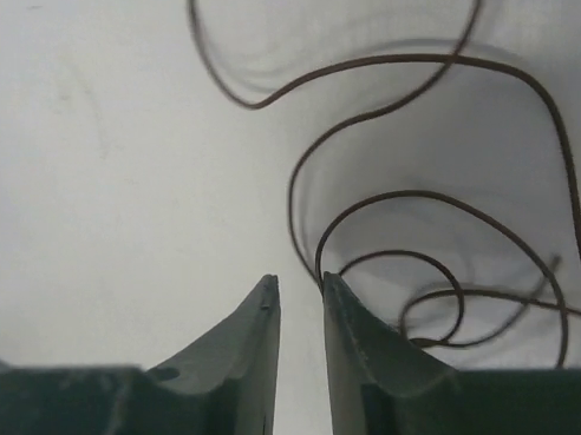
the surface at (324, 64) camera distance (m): 0.134
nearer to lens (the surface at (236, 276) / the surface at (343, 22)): surface at (343, 22)
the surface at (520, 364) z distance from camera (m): 0.137
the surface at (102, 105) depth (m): 0.198
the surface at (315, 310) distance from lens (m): 0.176
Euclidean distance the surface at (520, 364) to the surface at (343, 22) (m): 0.114
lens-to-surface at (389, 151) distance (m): 0.134
